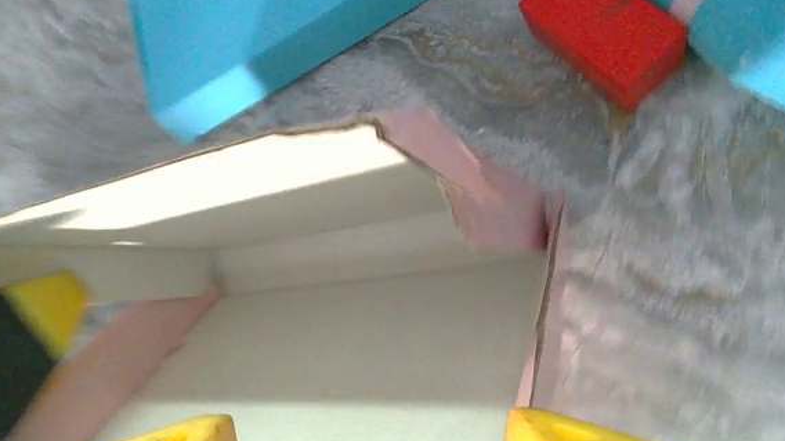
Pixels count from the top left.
- To avoid the red block at pixel (614, 33), does the gripper need to move down or up in the image?
= down
- Should the robot move its gripper left or right to line up with the red block at pixel (614, 33)?
= right
- Does forward motion of 200 millimetres put the gripper's fingertips on the near side of the point level with the red block at pixel (614, 33)?
= no
